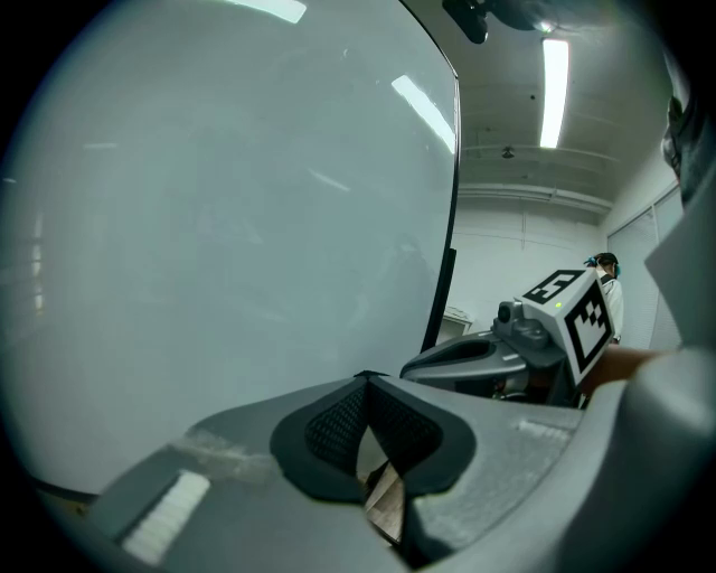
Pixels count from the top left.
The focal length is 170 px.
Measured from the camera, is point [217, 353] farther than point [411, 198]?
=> No
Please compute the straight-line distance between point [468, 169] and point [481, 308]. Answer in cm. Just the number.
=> 251.0
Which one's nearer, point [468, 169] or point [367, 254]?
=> point [367, 254]
